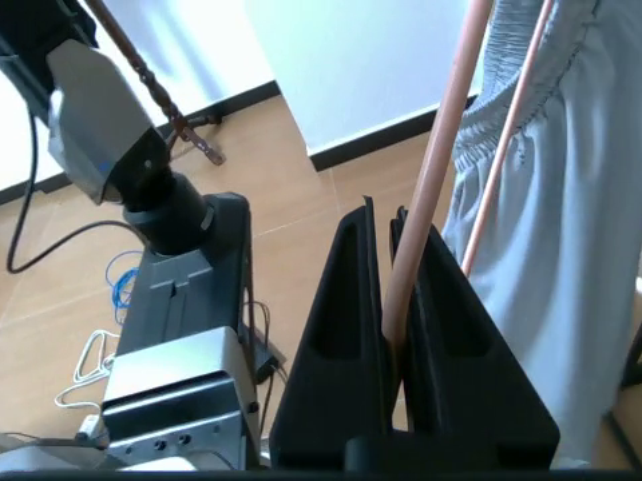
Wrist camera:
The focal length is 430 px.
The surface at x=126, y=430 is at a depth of 0.431 m.
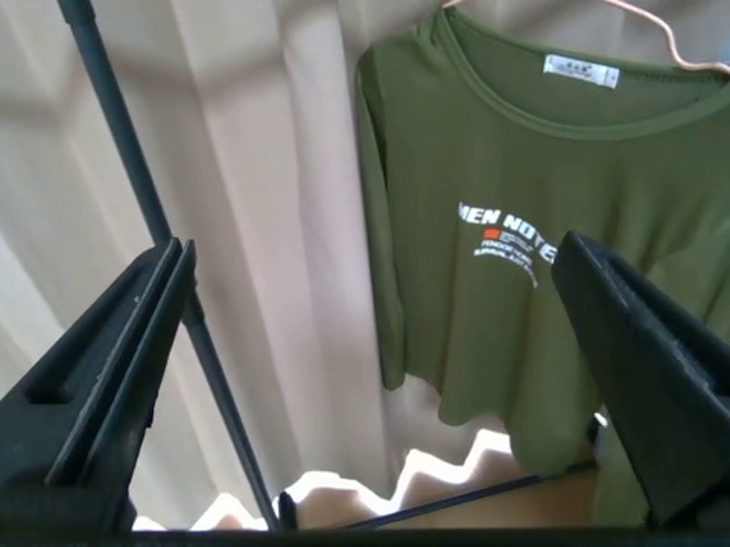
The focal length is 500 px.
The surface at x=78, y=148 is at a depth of 0.606 m.
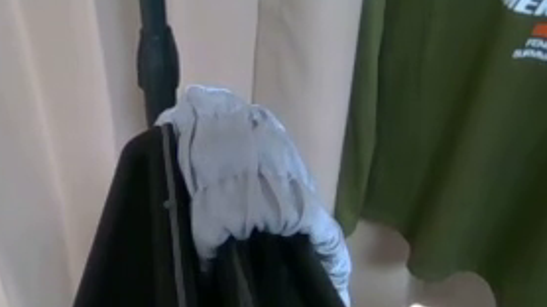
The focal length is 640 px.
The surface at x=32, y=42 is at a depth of 0.691 m.
